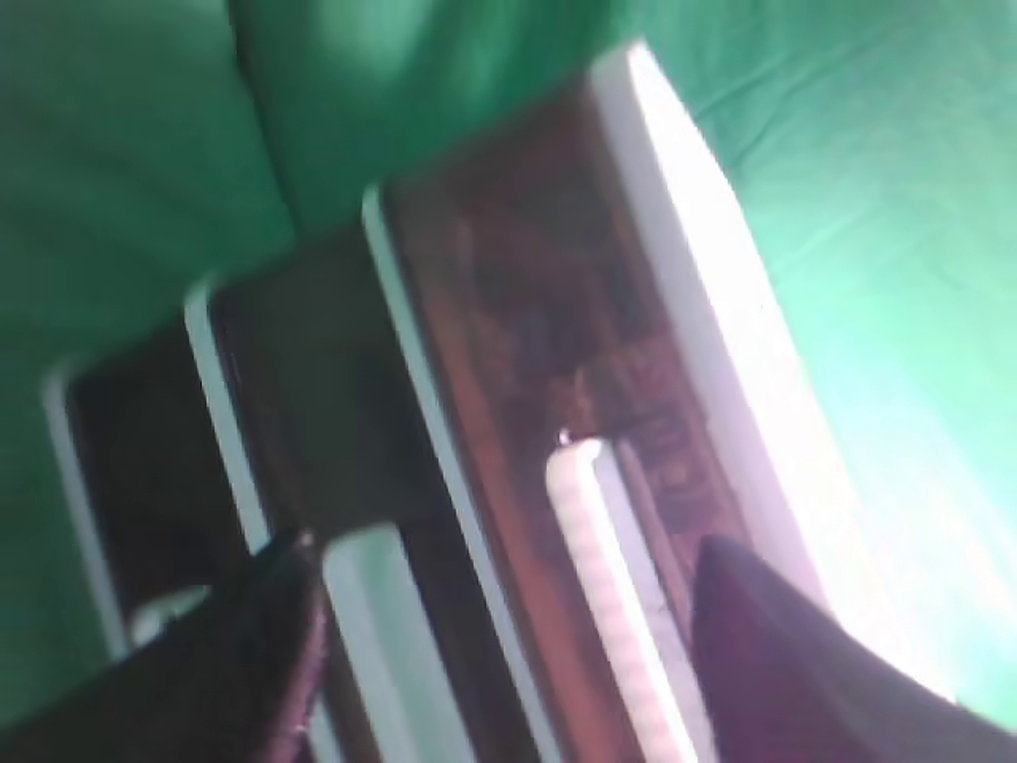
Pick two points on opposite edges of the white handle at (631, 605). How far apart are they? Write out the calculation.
Real size ~ 2.2 cm
Endpoints: (594, 619), (664, 594)
Apparent size = sqrt((664 - 594)**2 + (619 - 594)**2) = 74 px
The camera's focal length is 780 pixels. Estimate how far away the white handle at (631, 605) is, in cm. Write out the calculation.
Depth = focal length * real size / apparent size = 780 * 2.2 / 74 = 23.2 cm
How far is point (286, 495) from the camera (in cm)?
28.9
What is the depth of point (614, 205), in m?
0.24
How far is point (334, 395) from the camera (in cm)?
28.2
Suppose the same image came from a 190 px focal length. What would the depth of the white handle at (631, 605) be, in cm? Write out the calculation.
Depth = focal length * real size / apparent size = 190 * 2.2 / 74 = 5.6 cm
